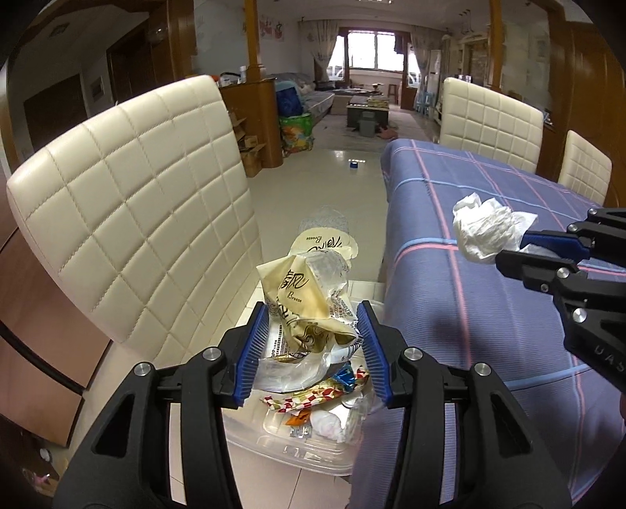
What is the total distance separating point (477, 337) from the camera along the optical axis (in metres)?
0.17

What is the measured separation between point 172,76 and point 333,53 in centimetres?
450.2

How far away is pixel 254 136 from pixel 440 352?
2299 millimetres

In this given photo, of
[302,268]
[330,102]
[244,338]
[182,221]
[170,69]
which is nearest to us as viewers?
[244,338]

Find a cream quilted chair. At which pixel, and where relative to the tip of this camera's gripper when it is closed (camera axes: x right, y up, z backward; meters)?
(137,215), offset (-0.228, 0.082, -0.122)

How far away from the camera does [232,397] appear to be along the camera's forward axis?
6.1 centimetres

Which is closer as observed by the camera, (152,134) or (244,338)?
(244,338)

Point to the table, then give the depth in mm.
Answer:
(469, 313), 186 mm

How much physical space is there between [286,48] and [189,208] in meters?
5.22

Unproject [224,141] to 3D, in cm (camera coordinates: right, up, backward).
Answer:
(-15.9, 20.1, -38.8)

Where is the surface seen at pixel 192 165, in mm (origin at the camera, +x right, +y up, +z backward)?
(-192, 139, -336)

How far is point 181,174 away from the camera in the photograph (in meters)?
0.32

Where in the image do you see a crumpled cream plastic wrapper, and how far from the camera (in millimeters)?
[301, 298], 108 millimeters

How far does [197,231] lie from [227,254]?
0.335 ft

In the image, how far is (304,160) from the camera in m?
2.37

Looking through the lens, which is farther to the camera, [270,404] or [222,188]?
[222,188]

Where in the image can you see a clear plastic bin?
(281,450)

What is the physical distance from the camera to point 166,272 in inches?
12.25

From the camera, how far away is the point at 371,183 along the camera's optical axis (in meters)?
1.98

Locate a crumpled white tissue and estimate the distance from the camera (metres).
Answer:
[484,231], 0.111 metres

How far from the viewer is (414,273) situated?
0.782 ft

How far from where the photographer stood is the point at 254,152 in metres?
2.02
